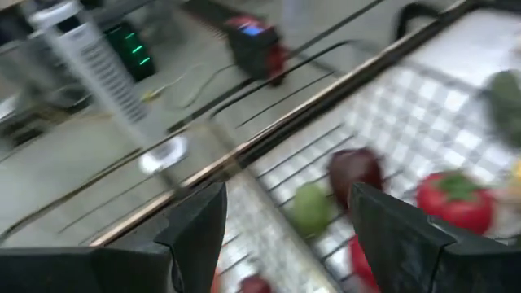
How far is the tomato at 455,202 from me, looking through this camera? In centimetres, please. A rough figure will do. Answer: 24cm.
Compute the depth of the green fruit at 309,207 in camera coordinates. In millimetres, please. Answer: 289mm.
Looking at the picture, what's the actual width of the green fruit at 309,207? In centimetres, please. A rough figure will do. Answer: 5cm.
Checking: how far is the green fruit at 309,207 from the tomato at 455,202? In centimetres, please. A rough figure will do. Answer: 14cm.
